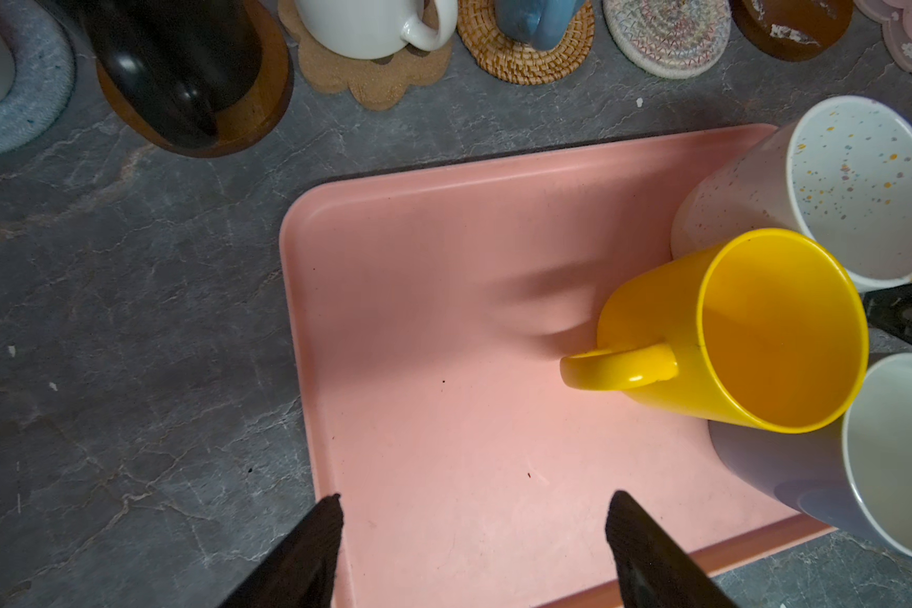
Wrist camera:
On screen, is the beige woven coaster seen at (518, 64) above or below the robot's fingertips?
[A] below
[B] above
B
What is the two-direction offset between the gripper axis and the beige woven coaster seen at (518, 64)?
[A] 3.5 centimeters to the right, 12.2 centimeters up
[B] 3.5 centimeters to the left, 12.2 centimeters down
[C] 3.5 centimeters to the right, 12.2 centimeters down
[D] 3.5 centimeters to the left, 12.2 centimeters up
A
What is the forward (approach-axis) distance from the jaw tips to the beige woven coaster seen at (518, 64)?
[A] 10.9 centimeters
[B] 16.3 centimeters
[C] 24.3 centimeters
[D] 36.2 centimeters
C
